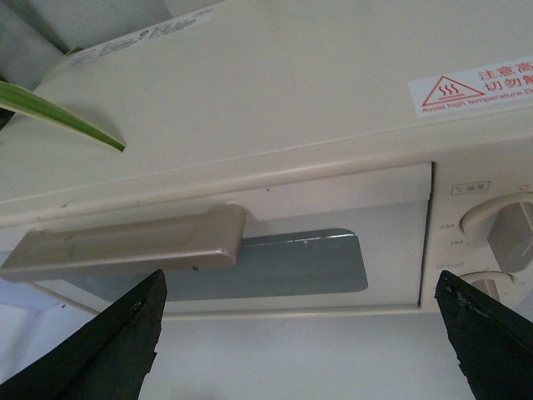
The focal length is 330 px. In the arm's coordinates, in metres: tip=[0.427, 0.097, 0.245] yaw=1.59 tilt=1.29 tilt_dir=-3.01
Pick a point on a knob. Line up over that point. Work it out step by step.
Knob: pixel (508, 228)
Spot straight below the gripper: (293, 280)
Error right in the picture ≈ 0.080 m
Error up in the picture ≈ 0.032 m
Picture right, in the arm's axes = (cos(yaw), sin(yaw)) = (cos(1.59), sin(1.59)) = (-0.019, 1.000)
Picture up, in the arm's axes = (-sin(yaw), cos(yaw)) = (-1.000, -0.019)
Move = error right * picture right + error up * picture up = 0.080 * (-0.019, 1.000) + 0.032 * (-1.000, -0.019) = (-0.034, 0.079) m
Target = tip + move = (0.427, 0.097) + (-0.034, 0.079) = (0.393, 0.176) m
Distance to move = sqrt((-0.034)^2 + 0.079^2) = 0.086 m
Lined up to begin with (within 0.02 m)? 0.086 >= 0.02, so no
